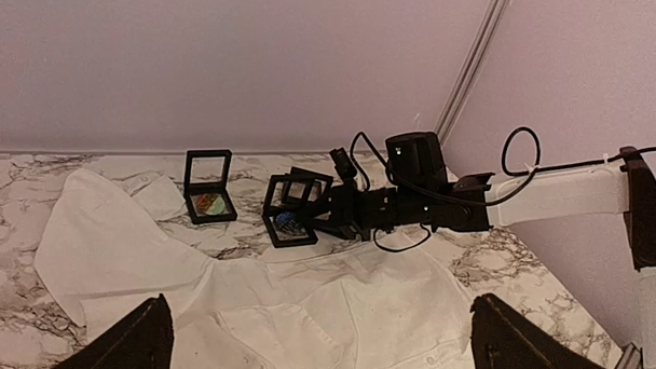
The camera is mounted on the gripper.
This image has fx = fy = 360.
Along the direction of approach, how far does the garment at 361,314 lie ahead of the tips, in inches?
Roughly 9.4 in
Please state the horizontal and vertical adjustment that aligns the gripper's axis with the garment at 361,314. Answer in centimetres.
Right: 5.7 cm and down: 31.8 cm
